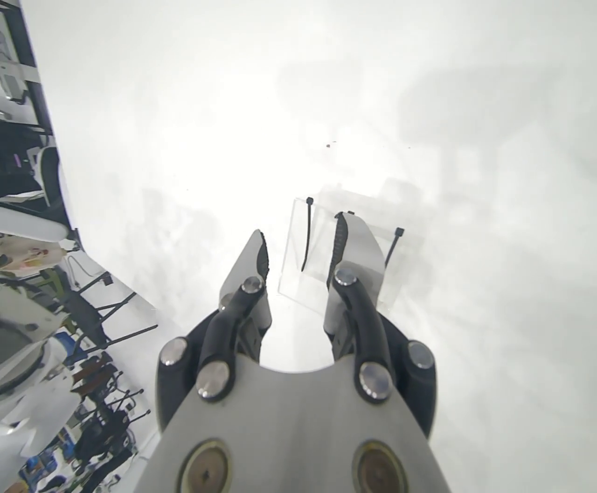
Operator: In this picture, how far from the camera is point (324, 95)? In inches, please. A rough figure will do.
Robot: 6 inches
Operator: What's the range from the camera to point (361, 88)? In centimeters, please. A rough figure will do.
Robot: 15 centimeters
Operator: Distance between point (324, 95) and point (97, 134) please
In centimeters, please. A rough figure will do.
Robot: 39 centimeters
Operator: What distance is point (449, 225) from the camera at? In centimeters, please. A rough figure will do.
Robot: 15 centimeters
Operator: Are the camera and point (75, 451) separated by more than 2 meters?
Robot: yep
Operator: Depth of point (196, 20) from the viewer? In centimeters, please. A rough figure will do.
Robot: 19 centimeters
